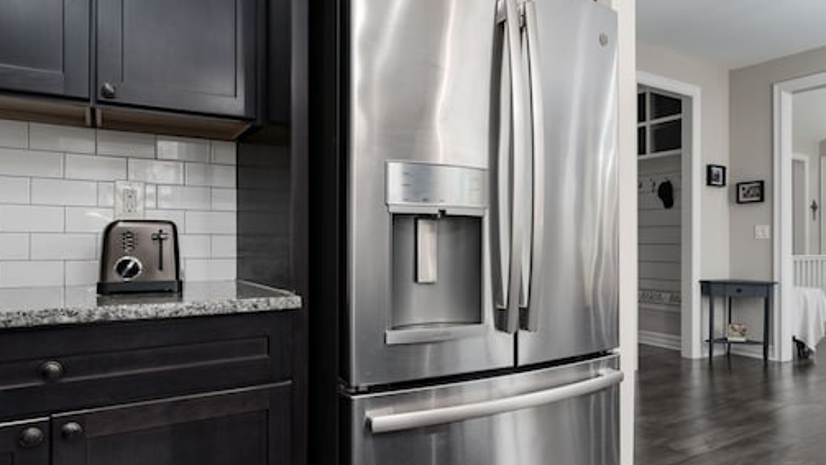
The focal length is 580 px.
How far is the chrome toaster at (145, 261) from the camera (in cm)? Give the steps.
Opposite edges: (100, 259), (180, 259)
Real size ≈ 22.7 cm
Apparent size = 180 - 100 = 80 px
Distance from the camera = focal length · real size / apparent size = 580 · 22.7 / 80 = 164.6 cm
